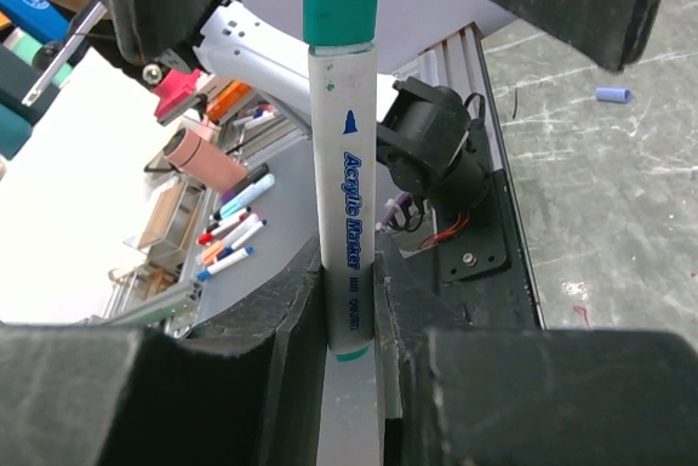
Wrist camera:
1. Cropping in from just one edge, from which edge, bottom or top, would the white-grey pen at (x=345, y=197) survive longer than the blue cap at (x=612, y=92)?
top
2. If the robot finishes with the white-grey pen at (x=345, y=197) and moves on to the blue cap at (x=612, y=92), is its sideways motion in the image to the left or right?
right
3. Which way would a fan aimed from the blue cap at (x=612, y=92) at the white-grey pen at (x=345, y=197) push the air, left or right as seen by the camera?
left
